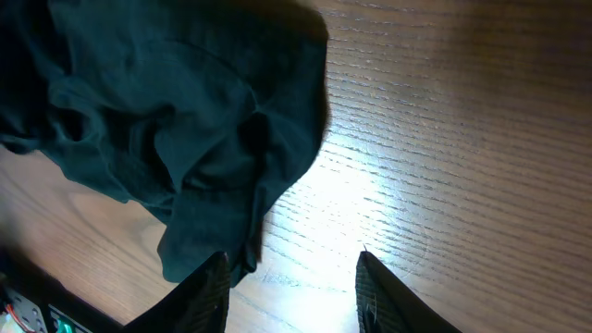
- Give the depth of the point at 346,270 relative to the camera.
- 0.192 meters
- the depth at the point at 272,190?
- 0.185 meters
- Estimate the real-world distance between the point at 565,126 and the point at 201,19.
- 0.172 meters
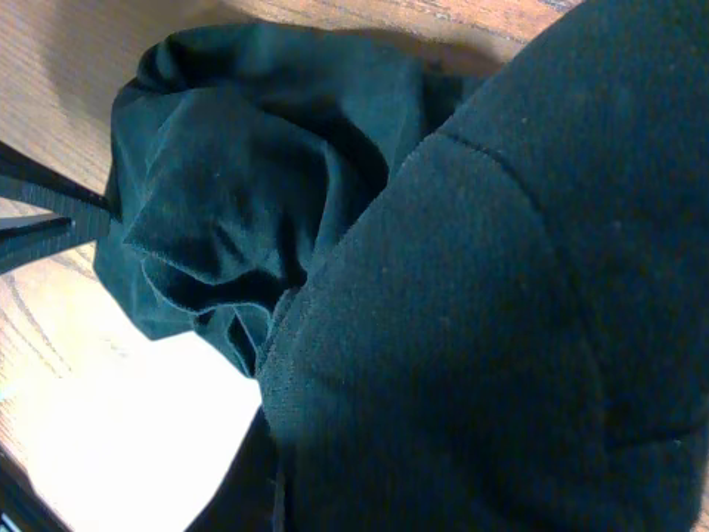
- Give the depth of the point at 40,37 relative to the camera.
- 0.237 meters
- the depth at the point at 482,410?
- 0.092 meters
- Estimate the real-world distance between the point at 624,87 and the point at 12,426.
- 0.407 meters
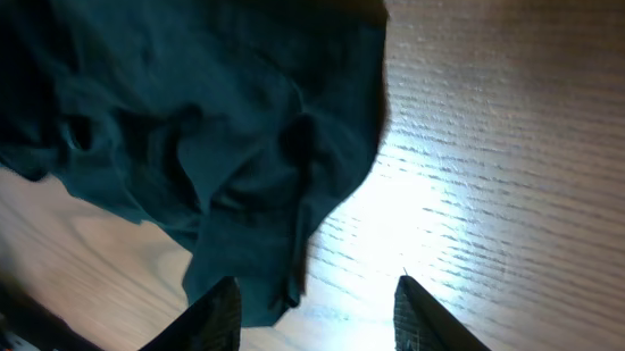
- Give the depth of the point at 59,293 relative to the camera.
- 0.384 meters
- the depth at the point at 413,13?
- 0.137 meters
- Estimate the real-world distance between the point at 59,293 and the point at 202,185.
- 0.314 meters
